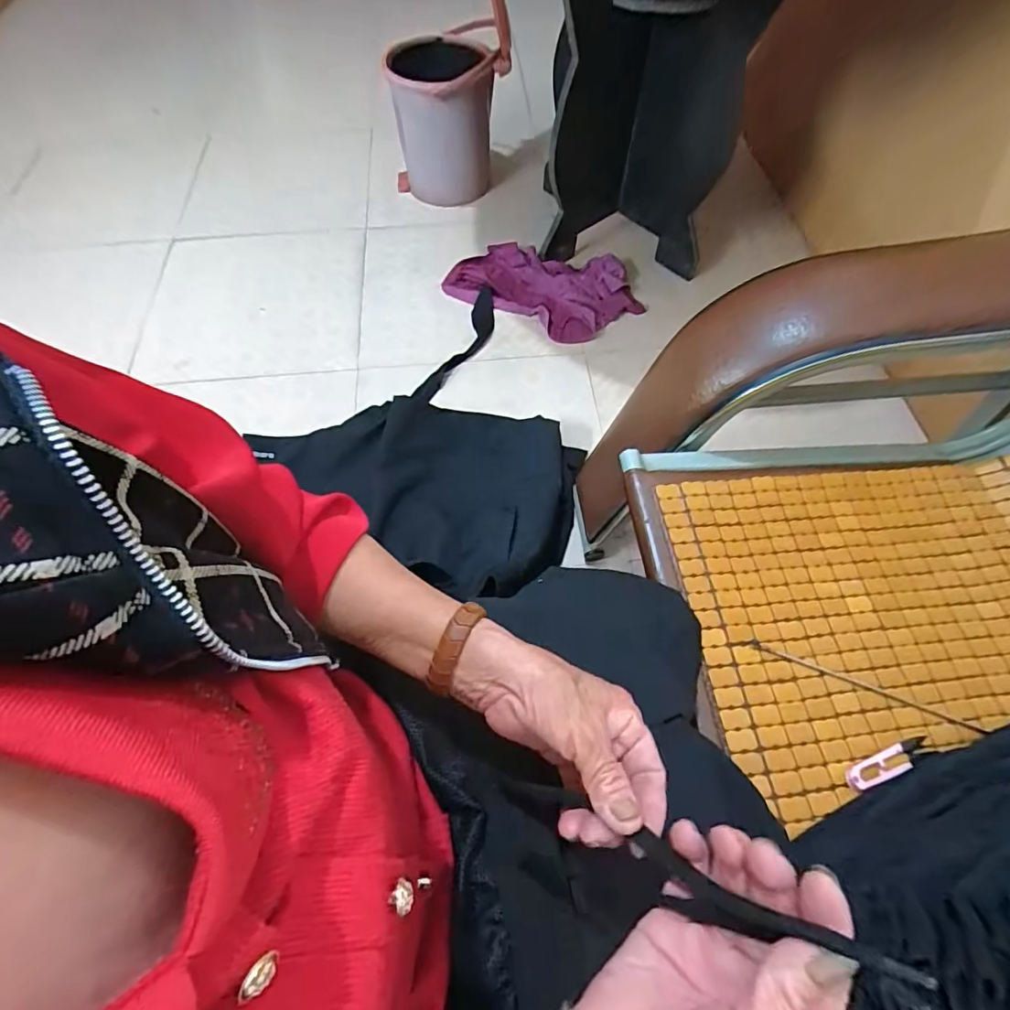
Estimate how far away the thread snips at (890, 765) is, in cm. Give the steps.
Endpoints: (847, 784), (925, 745)
Actual size: about 8.1 cm
Size in the image = sqrt((925 - 847)^2 + (784 - 745)^2) = 87 px
Focal length: about 520 px
Depth = focal length * actual size / size in the image = 520 * 8.1 / 87 = 48.4 cm
